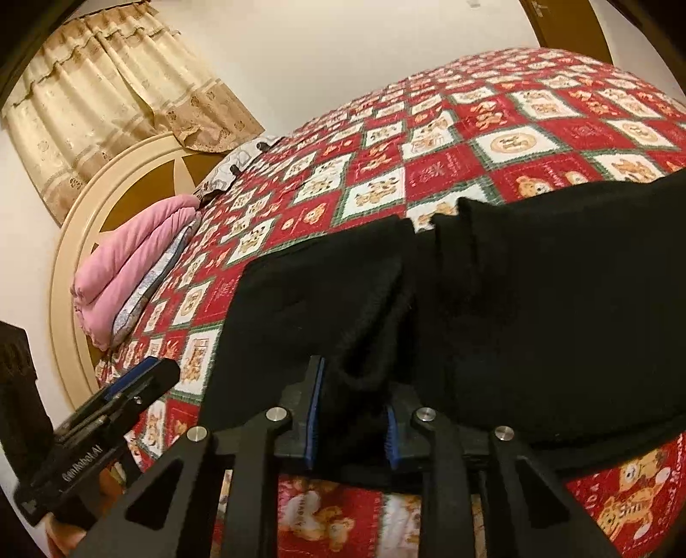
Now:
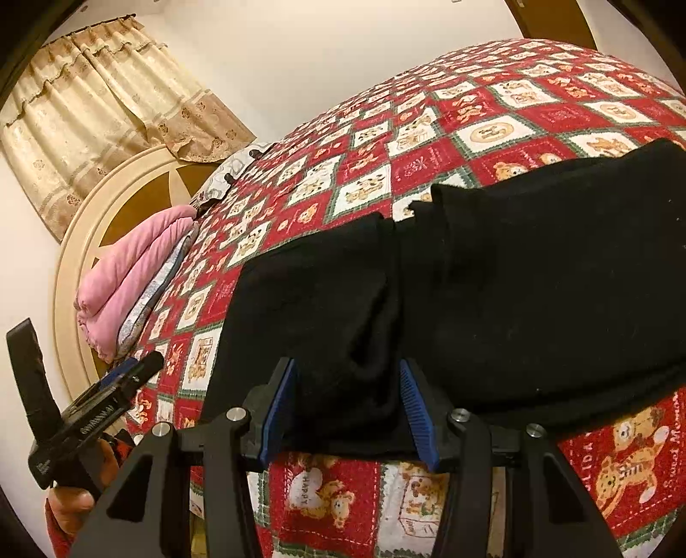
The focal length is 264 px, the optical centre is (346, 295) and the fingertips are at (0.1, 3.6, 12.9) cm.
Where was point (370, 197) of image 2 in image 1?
[382, 201]
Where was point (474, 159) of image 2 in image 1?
[495, 170]
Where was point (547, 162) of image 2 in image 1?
[572, 181]
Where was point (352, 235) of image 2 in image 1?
[365, 245]
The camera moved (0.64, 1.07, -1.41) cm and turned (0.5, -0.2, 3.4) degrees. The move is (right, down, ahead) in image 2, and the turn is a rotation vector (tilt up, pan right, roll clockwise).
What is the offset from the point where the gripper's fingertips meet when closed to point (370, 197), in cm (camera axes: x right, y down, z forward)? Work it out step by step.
Match in image 1: (382, 201)
Lens distortion: small
With the camera's turn undone = (382, 201) rotated by (-0.5, 0.2, -3.4) degrees = (377, 202)
Disparity in x = 377 - 370 = 7 px, too small to triangulate
Depth: about 27.4 cm
Right of the camera: about 2.6 cm
Down from the camera: about -10.7 cm
Offset = (right, down, depth) - fingertips = (2.6, -10.7, 27.4) - (0.1, 3.6, 12.9) = (2.5, -14.3, 14.5) cm
Would the fingertips close on that exact spot? no
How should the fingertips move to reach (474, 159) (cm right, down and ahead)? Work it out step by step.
Match in image 1: (495, 170)
Lens distortion: too large to triangulate
Depth: about 20.4 cm
Right of the camera: about 12.1 cm
Down from the camera: about -12.9 cm
Offset = (right, down, depth) - fingertips = (12.1, -12.9, 20.4) - (0.1, 3.6, 12.9) = (12.0, -16.5, 7.5) cm
Would the fingertips close on that exact spot? no
